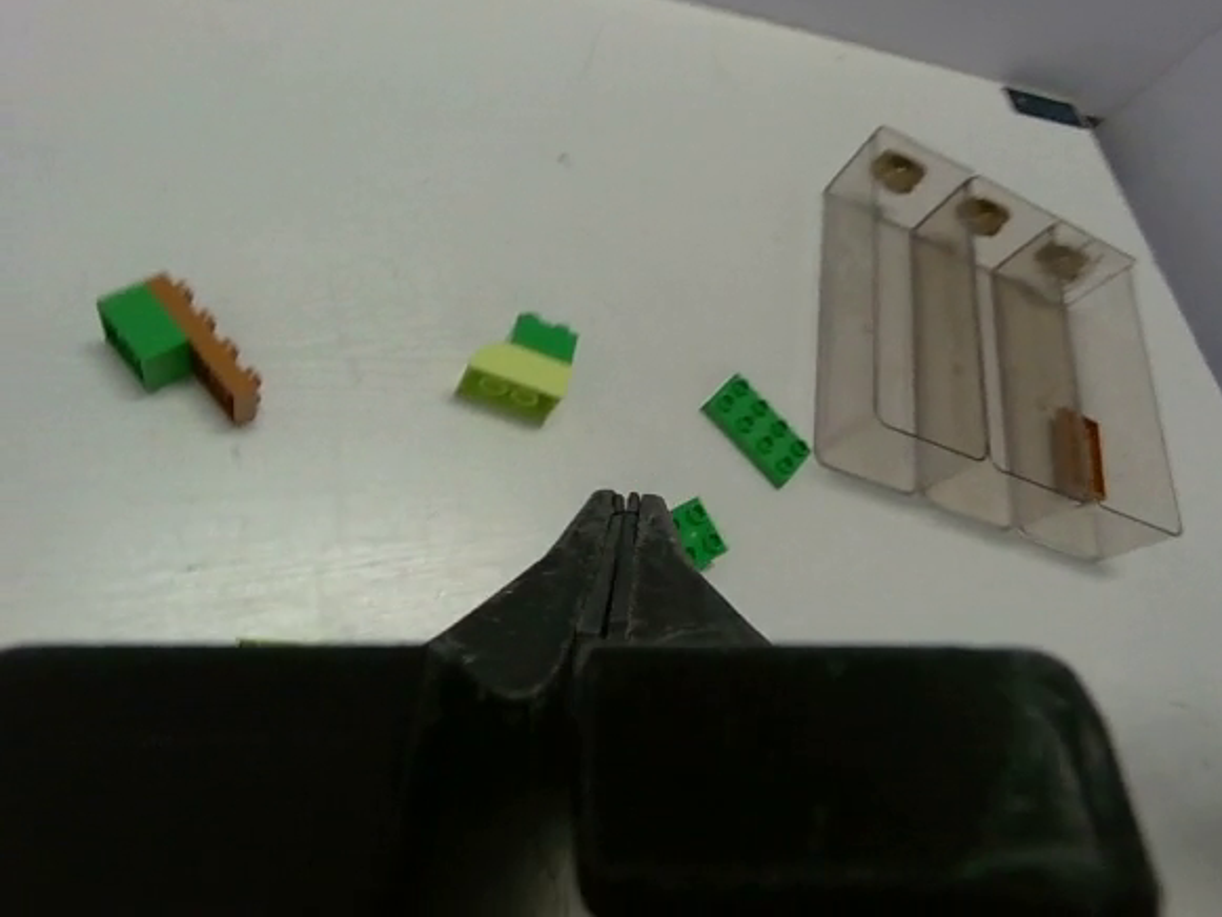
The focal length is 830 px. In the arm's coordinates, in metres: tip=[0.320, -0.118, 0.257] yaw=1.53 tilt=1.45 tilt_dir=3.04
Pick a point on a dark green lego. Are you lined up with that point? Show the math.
Dark green lego: at (699, 533)
Going straight down, the gripper lands at: (390, 739)
Error right in the picture ~ 0.128 m
Error up in the picture ~ 0.105 m
Picture right, in the arm's axes = (cos(yaw), sin(yaw)) = (cos(1.53), sin(1.53)) = (0.041, 0.999)
Picture up, in the arm's axes = (-sin(yaw), cos(yaw)) = (-0.999, 0.041)
Move = error right * picture right + error up * picture up = 0.128 * (0.041, 0.999) + 0.105 * (-0.999, 0.041) = (-0.100, 0.132) m
Target = tip + move = (0.320, -0.118) + (-0.100, 0.132) = (0.220, 0.014) m
Length of the move = sqrt((-0.100)**2 + 0.132**2) = 0.166 m
Lined up (within 0.02 m)? 0.166 >= 0.02, so no
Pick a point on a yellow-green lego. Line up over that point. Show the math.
Yellow-green lego: at (512, 379)
Going straight down, the gripper lands at: (390, 739)
Error right in the picture ~ 0.022 m
Error up in the picture ~ 0.156 m
Picture right, in the arm's axes = (cos(yaw), sin(yaw)) = (cos(1.53), sin(1.53)) = (0.041, 0.999)
Picture up, in the arm's axes = (-sin(yaw), cos(yaw)) = (-0.999, 0.041)
Move = error right * picture right + error up * picture up = 0.022 * (0.041, 0.999) + 0.156 * (-0.999, 0.041) = (-0.155, 0.028) m
Target = tip + move = (0.320, -0.118) + (-0.155, 0.028) = (0.165, -0.090) m
Length of the move = sqrt((-0.155)**2 + 0.028**2) = 0.158 m
Lined up before moving (within 0.02 m)? 0.158 >= 0.02, so no
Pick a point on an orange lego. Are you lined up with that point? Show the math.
Orange lego: at (232, 381)
Going straight down, the gripper lands at: (390, 739)
Error right in the picture ~ -0.092 m
Error up in the picture ~ 0.125 m
Picture right, in the arm's axes = (cos(yaw), sin(yaw)) = (cos(1.53), sin(1.53)) = (0.041, 0.999)
Picture up, in the arm's axes = (-sin(yaw), cos(yaw)) = (-0.999, 0.041)
Move = error right * picture right + error up * picture up = -0.092 * (0.041, 0.999) + 0.125 * (-0.999, 0.041) = (-0.129, -0.087) m
Target = tip + move = (0.320, -0.118) + (-0.129, -0.087) = (0.191, -0.205) m
Length of the move = sqrt((-0.129)**2 + (-0.087)**2) = 0.156 m
Lined up (within 0.02 m)? 0.156 >= 0.02, so no
